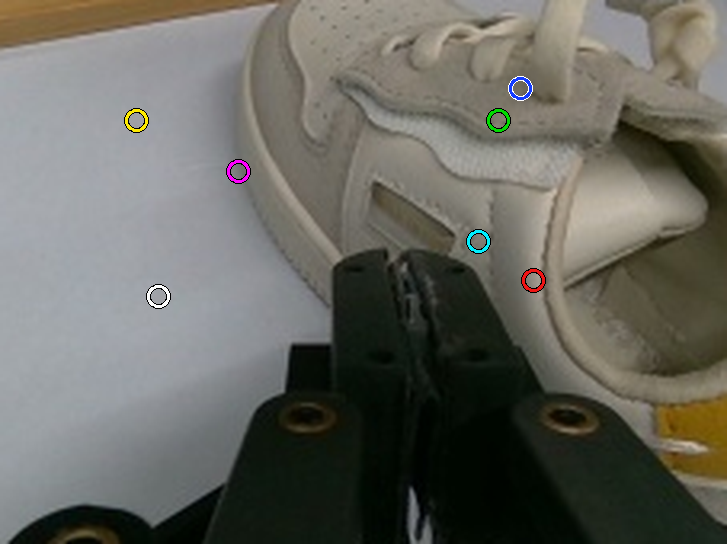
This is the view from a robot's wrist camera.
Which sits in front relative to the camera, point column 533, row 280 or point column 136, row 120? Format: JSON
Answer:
{"answer": "point column 533, row 280"}
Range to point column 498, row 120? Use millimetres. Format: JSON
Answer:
{"answer_mm": 116}
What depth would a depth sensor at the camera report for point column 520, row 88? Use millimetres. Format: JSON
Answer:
{"answer_mm": 115}
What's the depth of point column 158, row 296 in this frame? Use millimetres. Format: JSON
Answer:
{"answer_mm": 156}
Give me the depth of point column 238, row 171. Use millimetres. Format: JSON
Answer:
{"answer_mm": 181}
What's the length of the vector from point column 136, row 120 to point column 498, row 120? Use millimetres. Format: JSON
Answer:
{"answer_mm": 110}
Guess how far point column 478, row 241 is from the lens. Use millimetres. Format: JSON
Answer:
{"answer_mm": 111}
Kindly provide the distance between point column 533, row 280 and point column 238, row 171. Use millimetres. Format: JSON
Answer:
{"answer_mm": 102}
